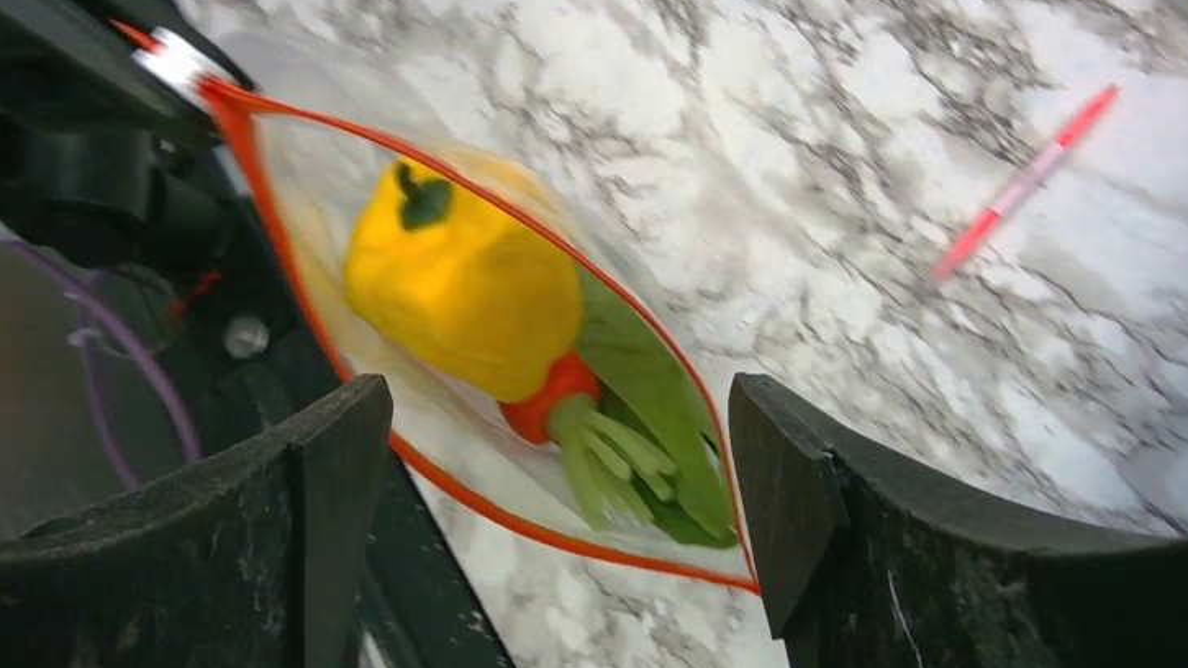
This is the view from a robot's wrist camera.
Taking depth into account, the yellow pepper at x=459, y=282 and the orange carrot at x=571, y=388 are 0.066 metres apart.
